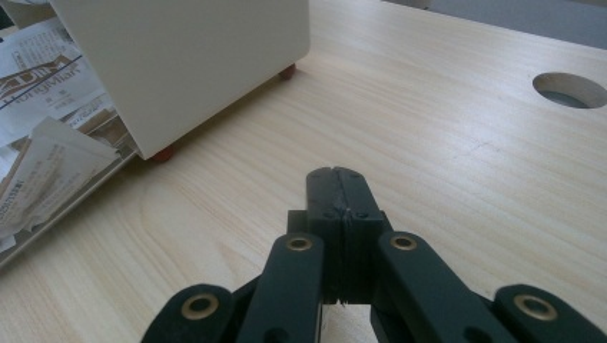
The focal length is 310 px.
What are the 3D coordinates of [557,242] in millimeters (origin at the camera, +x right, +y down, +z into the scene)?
(129, 36, 156)

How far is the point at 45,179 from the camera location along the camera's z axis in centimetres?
14.7

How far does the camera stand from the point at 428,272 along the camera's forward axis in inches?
2.44

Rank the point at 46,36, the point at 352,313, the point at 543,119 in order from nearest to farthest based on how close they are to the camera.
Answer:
the point at 352,313, the point at 46,36, the point at 543,119

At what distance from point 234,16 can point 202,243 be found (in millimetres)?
132

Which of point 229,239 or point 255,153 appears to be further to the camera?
point 255,153

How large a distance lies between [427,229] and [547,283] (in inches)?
2.21

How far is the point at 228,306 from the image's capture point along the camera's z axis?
0.183 ft

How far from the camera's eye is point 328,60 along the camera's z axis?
28.4 centimetres

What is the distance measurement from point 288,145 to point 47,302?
153 millimetres

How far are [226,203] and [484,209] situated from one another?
0.476 feet

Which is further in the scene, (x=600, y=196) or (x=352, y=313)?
(x=600, y=196)

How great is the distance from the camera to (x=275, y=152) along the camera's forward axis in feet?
0.69

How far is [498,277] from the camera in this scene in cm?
14.5

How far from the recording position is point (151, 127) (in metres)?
0.18

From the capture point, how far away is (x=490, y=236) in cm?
16.0

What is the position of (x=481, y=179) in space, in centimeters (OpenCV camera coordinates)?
(10.7, 0.5, 18.5)

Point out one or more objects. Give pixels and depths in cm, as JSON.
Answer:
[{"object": "paper packet", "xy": [39, 86], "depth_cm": 16.4}]
